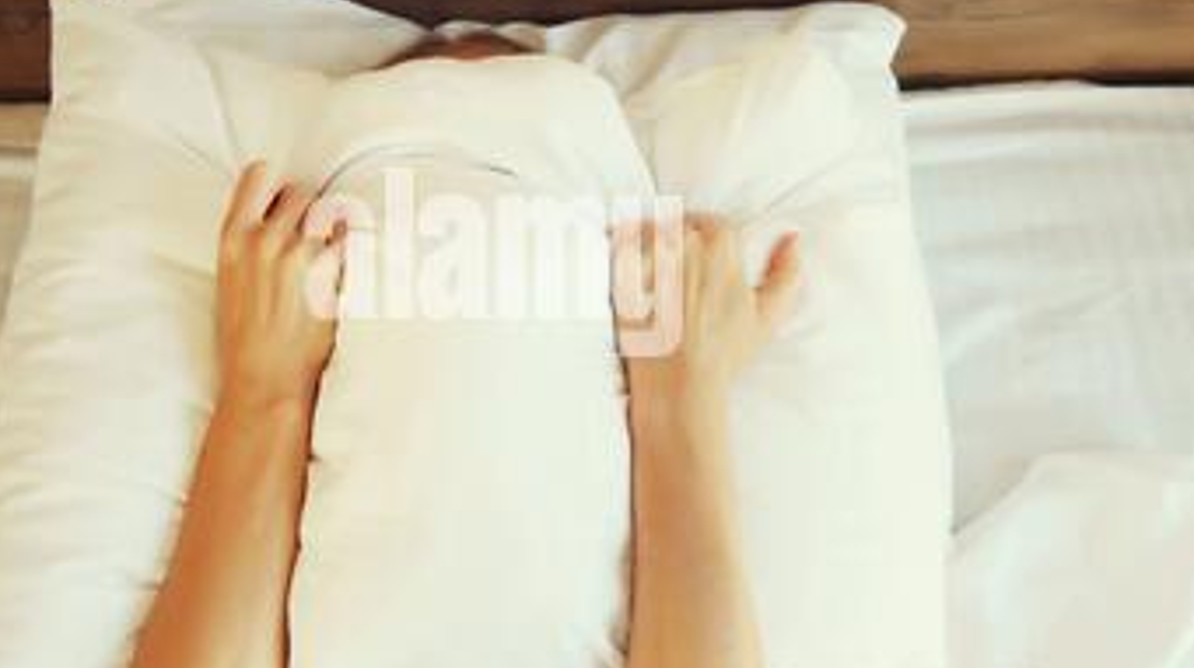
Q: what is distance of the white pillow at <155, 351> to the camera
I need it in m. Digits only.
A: 1.48
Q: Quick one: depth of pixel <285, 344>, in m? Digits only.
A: 1.47
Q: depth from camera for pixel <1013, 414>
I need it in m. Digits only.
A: 1.65
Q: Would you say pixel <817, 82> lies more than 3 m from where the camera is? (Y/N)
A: N
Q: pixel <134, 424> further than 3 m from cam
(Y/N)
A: N
